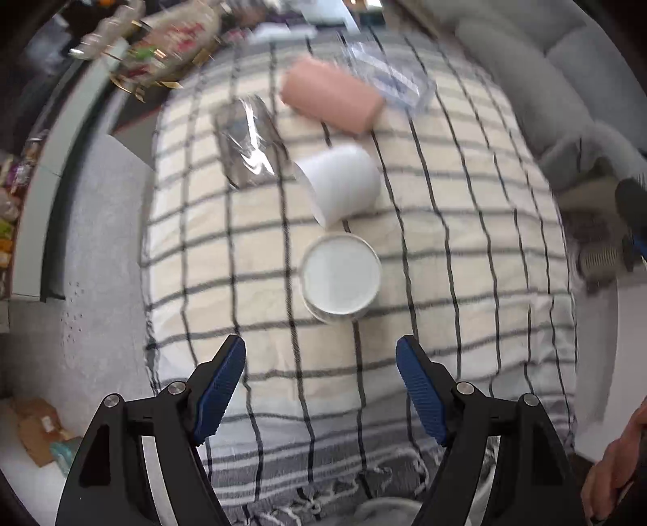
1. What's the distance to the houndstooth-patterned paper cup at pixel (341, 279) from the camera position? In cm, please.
Roughly 15.1 centimeters.
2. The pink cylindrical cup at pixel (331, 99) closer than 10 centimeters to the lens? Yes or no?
No.
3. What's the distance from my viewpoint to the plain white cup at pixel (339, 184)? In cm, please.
Roughly 19.5 centimeters.
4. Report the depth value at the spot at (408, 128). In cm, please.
That's 26.4 centimeters.
